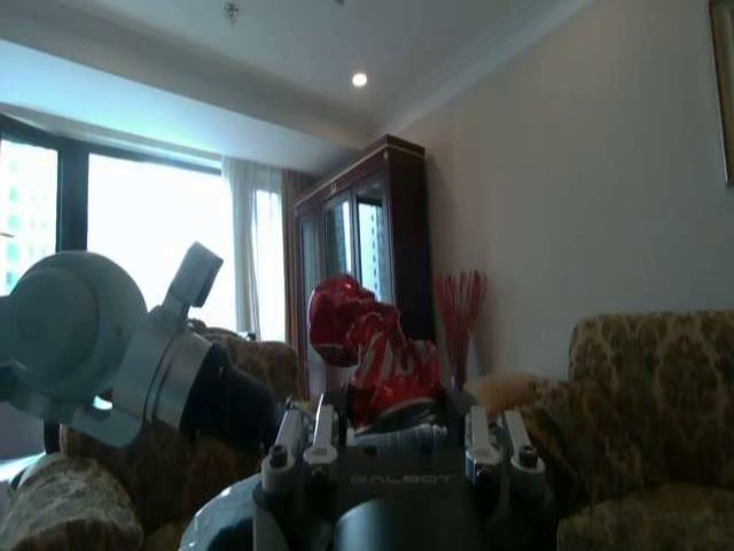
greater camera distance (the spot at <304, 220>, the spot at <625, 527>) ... The spot at <304, 220>.
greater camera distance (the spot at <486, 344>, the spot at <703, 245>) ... The spot at <486, 344>.
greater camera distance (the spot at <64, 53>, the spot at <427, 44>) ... The spot at <427, 44>.
